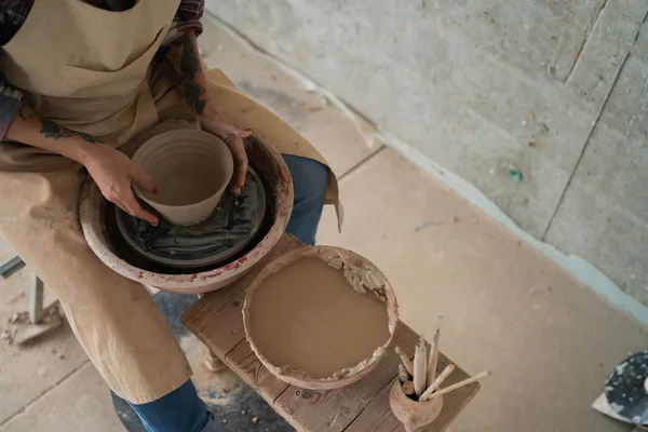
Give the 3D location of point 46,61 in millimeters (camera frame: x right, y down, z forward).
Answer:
(-512, -286, 1142)

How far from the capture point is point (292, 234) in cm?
140

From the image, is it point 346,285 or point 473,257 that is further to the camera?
point 473,257

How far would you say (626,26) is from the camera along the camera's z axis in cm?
144

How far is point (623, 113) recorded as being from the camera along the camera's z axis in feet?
5.20

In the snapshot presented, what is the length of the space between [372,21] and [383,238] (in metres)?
0.75

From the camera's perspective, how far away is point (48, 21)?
110 centimetres

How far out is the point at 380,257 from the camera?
2.16 m

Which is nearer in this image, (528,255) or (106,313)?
(106,313)

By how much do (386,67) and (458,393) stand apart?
4.26 feet

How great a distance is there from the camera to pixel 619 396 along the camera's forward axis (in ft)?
5.96

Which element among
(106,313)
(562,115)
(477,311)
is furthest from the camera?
(477,311)

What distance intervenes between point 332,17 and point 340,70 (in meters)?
0.22

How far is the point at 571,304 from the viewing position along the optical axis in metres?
2.05

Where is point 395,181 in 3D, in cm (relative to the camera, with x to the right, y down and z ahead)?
(27, -13, 234)

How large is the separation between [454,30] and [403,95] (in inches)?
15.6

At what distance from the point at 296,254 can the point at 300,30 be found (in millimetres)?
1430

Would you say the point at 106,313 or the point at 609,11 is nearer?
the point at 106,313

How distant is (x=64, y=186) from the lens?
1279 mm

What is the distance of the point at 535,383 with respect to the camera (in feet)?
6.23

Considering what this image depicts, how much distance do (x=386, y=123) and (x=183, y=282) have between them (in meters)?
1.39

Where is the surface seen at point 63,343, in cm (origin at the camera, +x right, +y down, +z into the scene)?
(-83, 41, 196)

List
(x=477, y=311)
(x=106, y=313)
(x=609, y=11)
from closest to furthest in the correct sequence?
(x=106, y=313)
(x=609, y=11)
(x=477, y=311)
